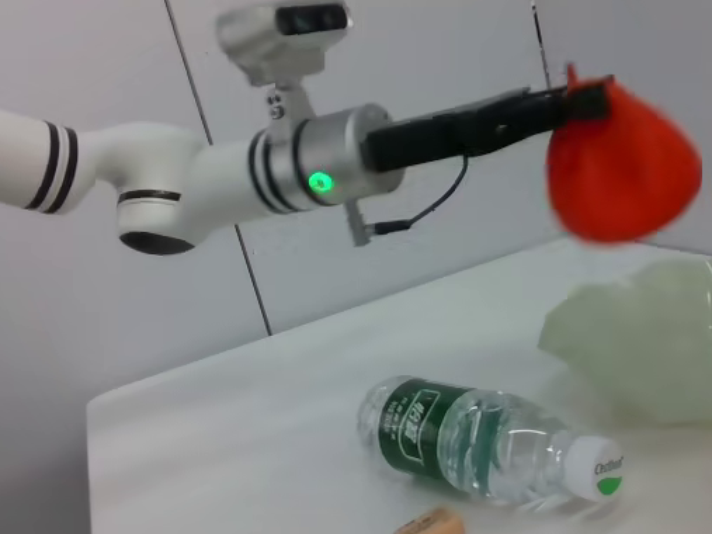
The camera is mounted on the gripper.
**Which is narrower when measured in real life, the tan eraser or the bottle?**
The tan eraser

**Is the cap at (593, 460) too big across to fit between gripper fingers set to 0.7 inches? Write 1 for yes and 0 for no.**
1

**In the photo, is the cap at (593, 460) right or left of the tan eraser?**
Right

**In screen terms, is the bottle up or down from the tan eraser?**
Up

